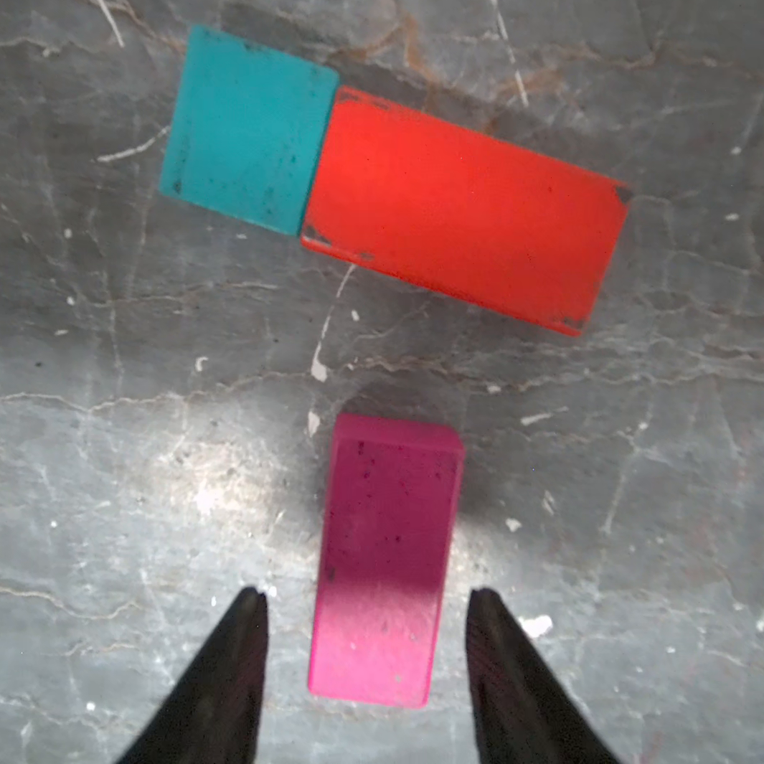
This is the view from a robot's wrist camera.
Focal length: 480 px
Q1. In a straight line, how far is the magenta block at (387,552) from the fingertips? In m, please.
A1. Estimated at 0.01 meters.

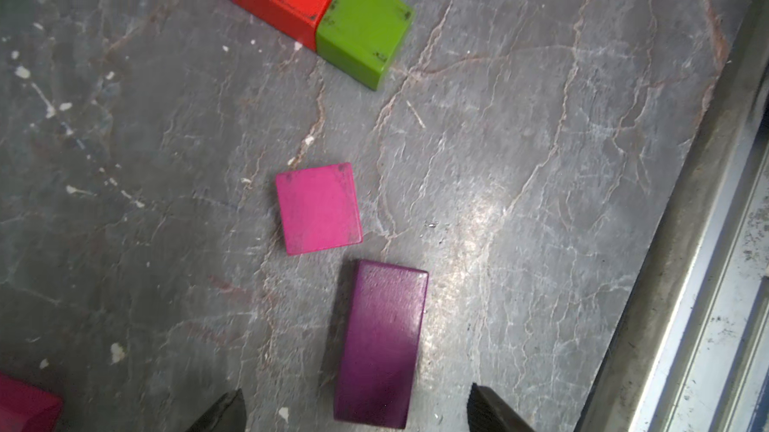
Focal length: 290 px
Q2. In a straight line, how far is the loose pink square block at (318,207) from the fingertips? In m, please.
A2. Estimated at 0.07 meters.

